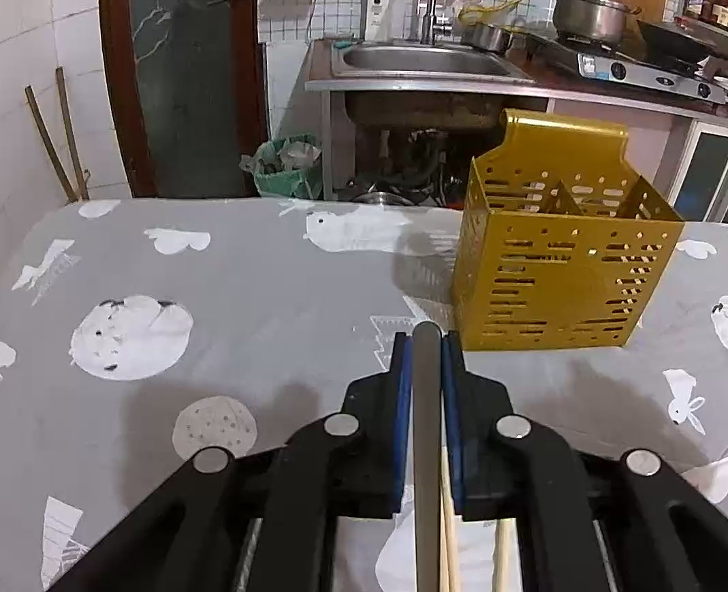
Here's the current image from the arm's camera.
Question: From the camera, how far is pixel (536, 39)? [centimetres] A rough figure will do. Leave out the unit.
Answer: 110

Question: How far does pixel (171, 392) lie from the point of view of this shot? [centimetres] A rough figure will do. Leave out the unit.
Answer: 29

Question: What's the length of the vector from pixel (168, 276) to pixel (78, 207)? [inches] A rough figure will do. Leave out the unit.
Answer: 9

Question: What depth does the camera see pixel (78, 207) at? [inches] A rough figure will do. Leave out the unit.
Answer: 18

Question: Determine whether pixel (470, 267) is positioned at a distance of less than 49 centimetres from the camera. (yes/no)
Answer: Yes.

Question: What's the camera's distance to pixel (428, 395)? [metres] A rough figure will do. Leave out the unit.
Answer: 0.11

